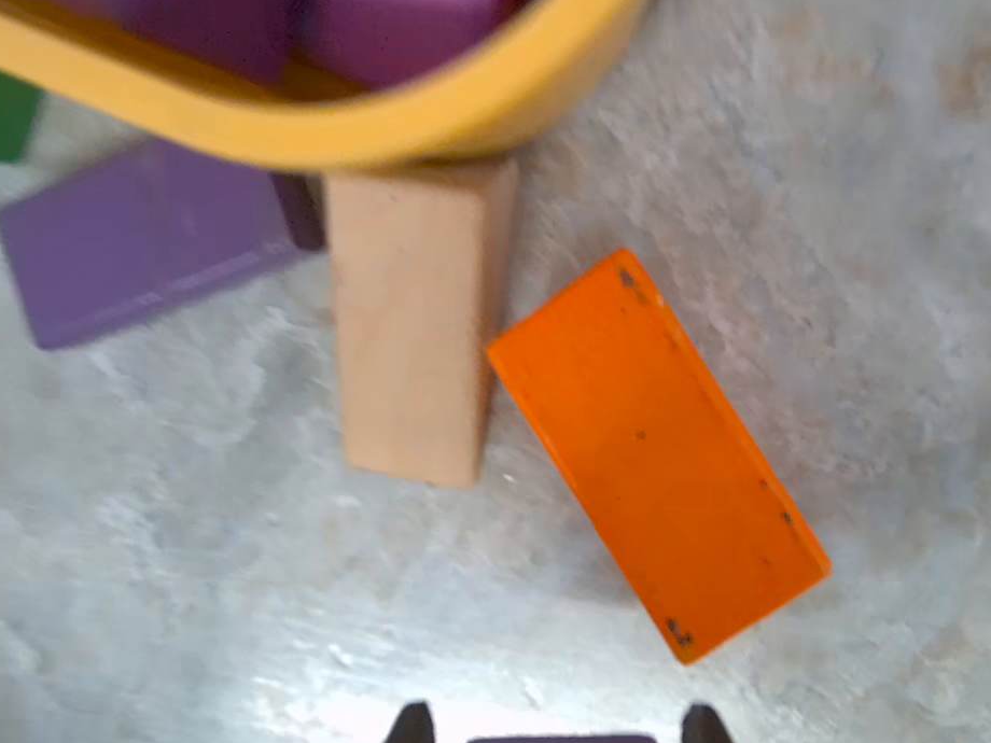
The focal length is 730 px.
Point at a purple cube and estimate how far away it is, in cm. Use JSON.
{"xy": [166, 226], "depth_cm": 13.9}
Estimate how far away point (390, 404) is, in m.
0.125
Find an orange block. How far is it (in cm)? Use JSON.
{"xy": [603, 374], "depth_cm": 10.7}
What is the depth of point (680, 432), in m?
0.107
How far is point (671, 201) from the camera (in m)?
0.137
